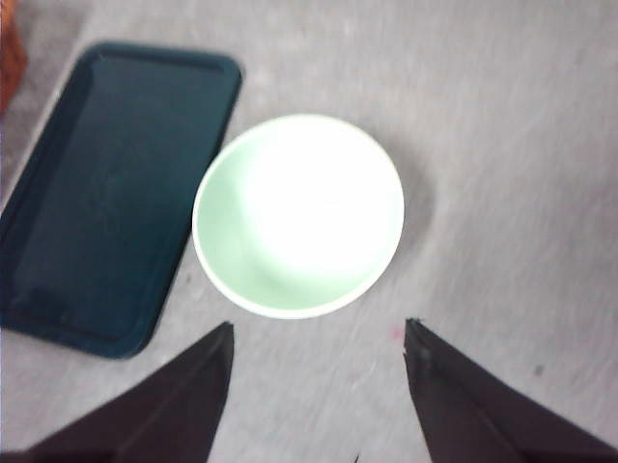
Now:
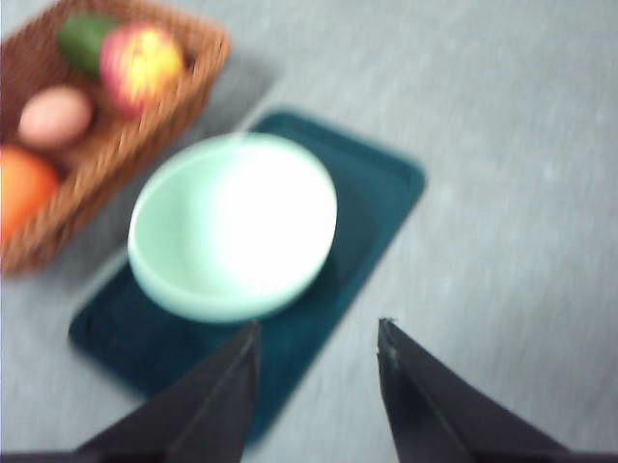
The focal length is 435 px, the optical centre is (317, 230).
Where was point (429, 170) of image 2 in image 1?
[244, 57]
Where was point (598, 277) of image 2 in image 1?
[398, 107]
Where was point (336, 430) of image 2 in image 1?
[208, 299]
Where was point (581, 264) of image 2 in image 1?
[383, 101]
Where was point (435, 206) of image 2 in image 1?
[254, 91]
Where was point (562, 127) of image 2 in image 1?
out of view
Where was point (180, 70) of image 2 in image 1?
out of view
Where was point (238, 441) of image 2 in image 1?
on the gripper
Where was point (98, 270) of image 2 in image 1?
out of view
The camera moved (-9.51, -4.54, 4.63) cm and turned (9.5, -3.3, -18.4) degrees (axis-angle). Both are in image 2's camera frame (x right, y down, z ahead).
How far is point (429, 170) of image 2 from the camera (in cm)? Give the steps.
In image 1: (244, 57)
Lens distortion: small
Corrected for the turn = (244, 57) rotated by (-9.5, 3.3, 18.4) degrees = (316, 126)
Parallax in x = 316 - 429 = -113 px
Pixels from centre = 316 - 317 = -1 px
Depth = (focal length · move right - pixels from centre · move ahead) / parallax = (435 · (-9.51) - (-1) · 4.63) / (-113) = (-4136.85 - (-4.63)) / (-113) = -4132.22 / (-113) = 36.6 cm
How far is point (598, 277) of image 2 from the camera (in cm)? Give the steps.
In image 1: (398, 107)
Lens distortion: small
Corrected for the turn = (398, 107) rotated by (-9.5, 3.3, 18.4) degrees = (444, 215)
Parallax in x = 444 - 598 = -154 px
Pixels from centre = 444 - 317 = 127 px
Depth = (focal length · move right - pixels from centre · move ahead) / parallax = (435 · (-9.51) - 127 · 4.63) / (-154) = (-4136.85 - 588.01) / (-154) = -4724.86 / (-154) = 30.7 cm
